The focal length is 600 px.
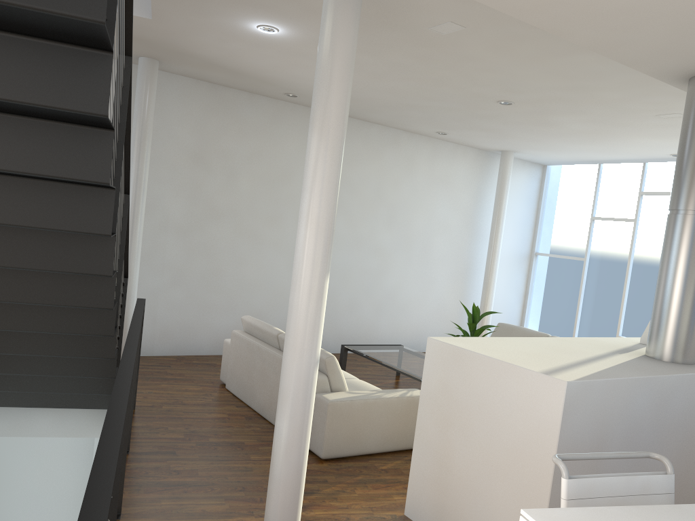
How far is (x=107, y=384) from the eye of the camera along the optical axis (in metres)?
3.50

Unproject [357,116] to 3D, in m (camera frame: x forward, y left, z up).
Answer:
(5.90, -0.10, 1.57)

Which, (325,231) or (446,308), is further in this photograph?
(446,308)

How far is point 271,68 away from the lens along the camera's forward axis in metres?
4.45

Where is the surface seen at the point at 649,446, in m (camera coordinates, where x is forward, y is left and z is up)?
(2.50, -1.25, -0.70)

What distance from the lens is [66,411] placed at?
390cm

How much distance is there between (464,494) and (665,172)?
5.25 metres

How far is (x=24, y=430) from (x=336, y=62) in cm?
313

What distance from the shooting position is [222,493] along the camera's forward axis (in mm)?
2796

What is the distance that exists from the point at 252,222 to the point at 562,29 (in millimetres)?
3617

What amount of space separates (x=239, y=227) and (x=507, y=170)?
10.6ft

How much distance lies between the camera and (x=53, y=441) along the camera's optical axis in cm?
560

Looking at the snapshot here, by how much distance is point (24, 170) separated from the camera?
5.67 feet

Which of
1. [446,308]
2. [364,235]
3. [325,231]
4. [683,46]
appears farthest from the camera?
[446,308]

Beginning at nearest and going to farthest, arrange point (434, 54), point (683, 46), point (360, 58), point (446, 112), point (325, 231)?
point (325, 231), point (683, 46), point (434, 54), point (360, 58), point (446, 112)

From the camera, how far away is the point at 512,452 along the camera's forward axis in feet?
7.56

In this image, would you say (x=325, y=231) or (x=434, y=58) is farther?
(x=434, y=58)

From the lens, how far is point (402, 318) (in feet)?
22.0

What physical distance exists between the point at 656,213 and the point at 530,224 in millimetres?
1556

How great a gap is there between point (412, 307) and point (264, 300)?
184 cm

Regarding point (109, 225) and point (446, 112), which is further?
point (446, 112)

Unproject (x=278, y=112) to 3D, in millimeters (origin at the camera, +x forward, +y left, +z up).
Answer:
(5575, 638, 1514)

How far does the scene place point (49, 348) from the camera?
293 centimetres
